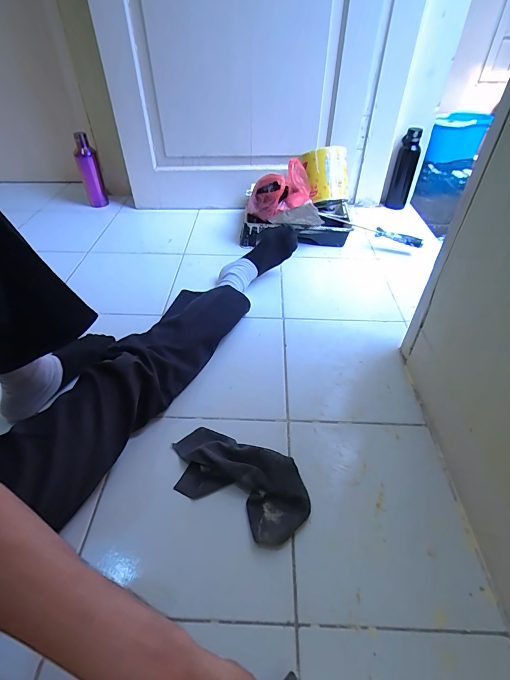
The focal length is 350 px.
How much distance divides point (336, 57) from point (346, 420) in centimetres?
113.3

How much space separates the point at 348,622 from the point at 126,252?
3.427 feet

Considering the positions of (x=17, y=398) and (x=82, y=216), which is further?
(x=82, y=216)

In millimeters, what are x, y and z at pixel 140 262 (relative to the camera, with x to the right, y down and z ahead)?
(-359, -243, 1110)

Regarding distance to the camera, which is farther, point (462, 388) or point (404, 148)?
point (404, 148)

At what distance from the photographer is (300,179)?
40.28 inches

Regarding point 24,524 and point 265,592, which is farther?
point 265,592

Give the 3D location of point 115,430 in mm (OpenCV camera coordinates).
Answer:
(-220, 143, 557)

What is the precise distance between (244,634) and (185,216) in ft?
3.902

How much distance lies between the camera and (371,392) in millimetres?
712

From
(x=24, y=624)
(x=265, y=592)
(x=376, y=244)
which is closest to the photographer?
(x=24, y=624)

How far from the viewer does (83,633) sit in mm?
272

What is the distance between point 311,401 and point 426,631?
362 millimetres

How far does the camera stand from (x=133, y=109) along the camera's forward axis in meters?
1.126

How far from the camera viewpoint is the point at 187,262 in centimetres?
108.5

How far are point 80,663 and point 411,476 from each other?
499 mm

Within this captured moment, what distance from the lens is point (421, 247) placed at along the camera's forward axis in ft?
3.517

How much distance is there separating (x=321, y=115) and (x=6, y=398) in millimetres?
1326

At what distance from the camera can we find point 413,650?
1.385 feet

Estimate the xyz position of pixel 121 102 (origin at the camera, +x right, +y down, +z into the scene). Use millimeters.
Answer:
(-417, -744, 1108)

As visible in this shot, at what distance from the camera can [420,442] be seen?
0.628 m

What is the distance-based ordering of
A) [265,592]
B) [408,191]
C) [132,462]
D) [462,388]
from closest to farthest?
1. [265,592]
2. [132,462]
3. [462,388]
4. [408,191]

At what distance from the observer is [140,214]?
1.277 metres
